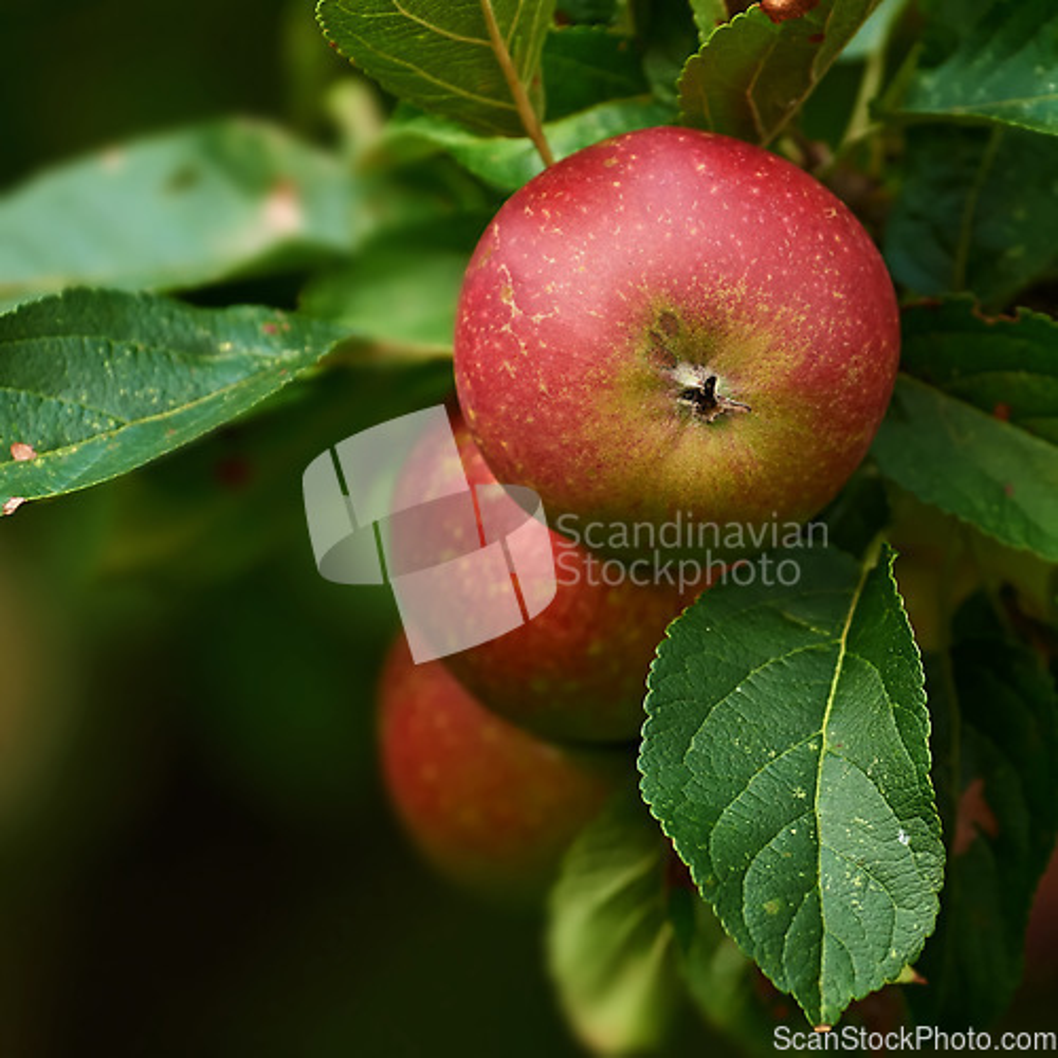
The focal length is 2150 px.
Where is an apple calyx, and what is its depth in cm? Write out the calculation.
Pixel: (703, 394)
Edge pixels: (671, 369), (748, 413)
Size in the image = √((748 − 671)² + (413 − 369)²) = 89 px
Physical size ≈ 1.4 cm
Depth = focal length × physical size ÷ size in the image = 2150 × 1.4 ÷ 89 = 33.8 cm
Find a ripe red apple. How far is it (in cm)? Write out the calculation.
Pixel: (676, 335)
Edge pixels: (460, 322), (896, 348)
Size in the image = √((896 − 460)² + (348 − 322)²) = 437 px
Physical size ≈ 6.9 cm
Depth = focal length × physical size ÷ size in the image = 2150 × 6.9 ÷ 437 = 33.9 cm
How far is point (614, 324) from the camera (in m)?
0.33
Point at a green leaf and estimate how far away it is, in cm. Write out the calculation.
Pixel: (800, 775)
Edge pixels: (767, 559), (838, 1016)
Size in the image = √((838 − 767)² + (1016 − 559)²) = 462 px
Physical size ≈ 7.4 cm
Depth = focal length × physical size ÷ size in the image = 2150 × 7.4 ÷ 462 = 34.4 cm
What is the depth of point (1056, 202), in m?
0.41
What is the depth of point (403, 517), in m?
0.41
